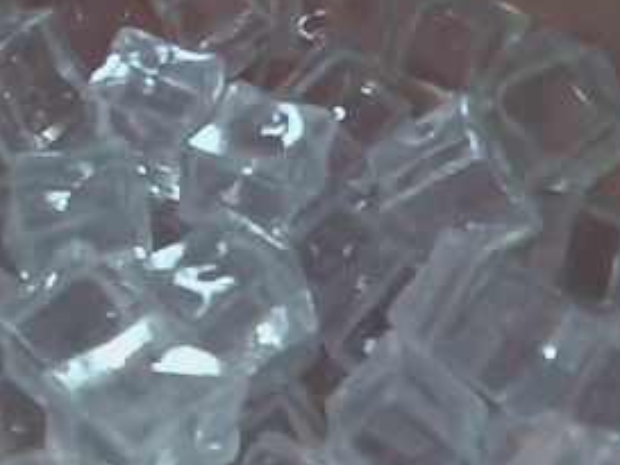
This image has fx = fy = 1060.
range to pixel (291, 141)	21.8 centimetres
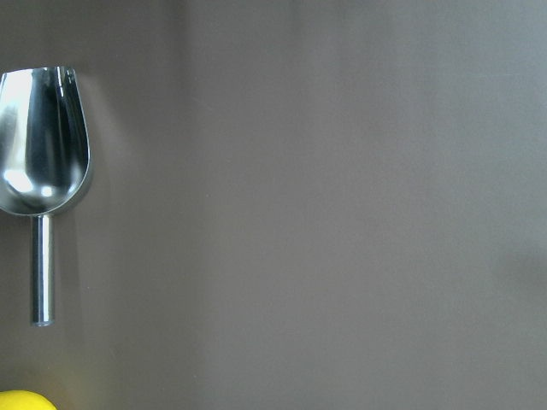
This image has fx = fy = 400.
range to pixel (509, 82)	37.0 centimetres
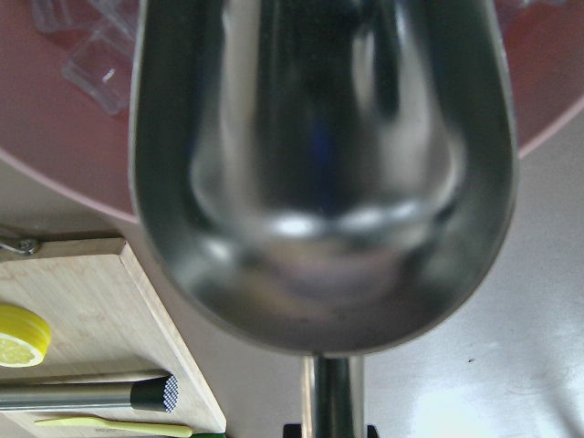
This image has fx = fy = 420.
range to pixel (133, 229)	28.8 centimetres
